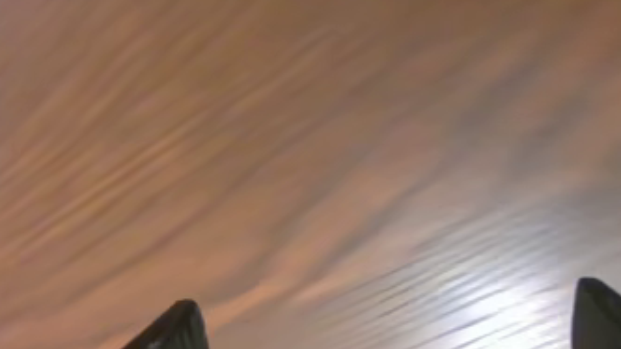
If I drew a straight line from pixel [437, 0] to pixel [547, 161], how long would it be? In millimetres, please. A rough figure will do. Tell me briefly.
That's roughly 67 mm.
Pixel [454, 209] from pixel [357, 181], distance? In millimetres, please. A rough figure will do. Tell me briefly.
Approximately 39 mm.
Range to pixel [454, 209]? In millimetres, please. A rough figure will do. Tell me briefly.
It's 224 mm away.
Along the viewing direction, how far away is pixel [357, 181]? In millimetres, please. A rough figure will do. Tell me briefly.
237 mm from the camera.
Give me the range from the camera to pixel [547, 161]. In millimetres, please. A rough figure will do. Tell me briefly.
The depth is 203 mm.
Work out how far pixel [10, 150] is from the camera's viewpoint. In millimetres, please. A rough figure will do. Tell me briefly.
I'd say 313 mm.
